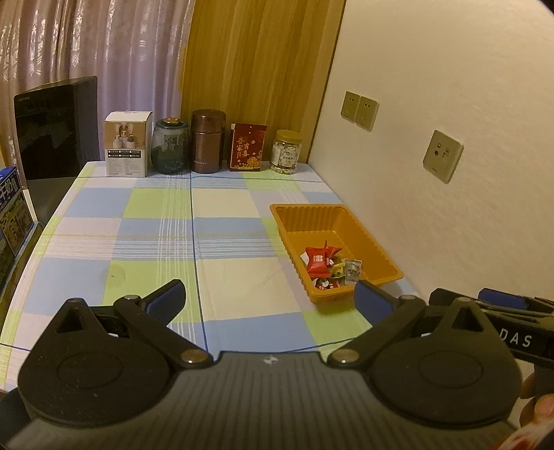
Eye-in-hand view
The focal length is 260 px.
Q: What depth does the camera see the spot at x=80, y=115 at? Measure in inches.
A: 28.7
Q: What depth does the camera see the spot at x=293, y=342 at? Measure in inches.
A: 15.1
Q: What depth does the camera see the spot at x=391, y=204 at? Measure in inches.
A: 24.1
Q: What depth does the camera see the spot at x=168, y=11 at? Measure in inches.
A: 42.1
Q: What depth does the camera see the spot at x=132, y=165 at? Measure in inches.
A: 27.5
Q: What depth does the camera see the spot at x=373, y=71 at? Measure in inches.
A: 24.3
